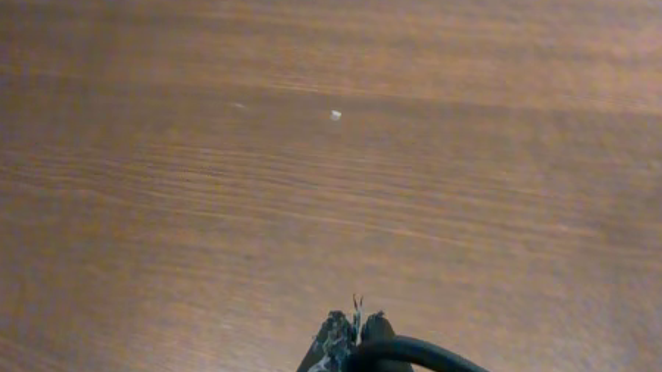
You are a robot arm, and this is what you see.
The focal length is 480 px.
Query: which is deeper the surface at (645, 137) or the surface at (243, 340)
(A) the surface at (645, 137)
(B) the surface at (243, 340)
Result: (B)
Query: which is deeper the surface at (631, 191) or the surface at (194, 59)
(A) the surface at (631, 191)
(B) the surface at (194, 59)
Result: (B)
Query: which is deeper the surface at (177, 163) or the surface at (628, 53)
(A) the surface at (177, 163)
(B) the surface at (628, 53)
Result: (A)
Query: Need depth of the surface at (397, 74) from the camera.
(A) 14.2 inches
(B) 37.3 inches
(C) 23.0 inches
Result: (A)
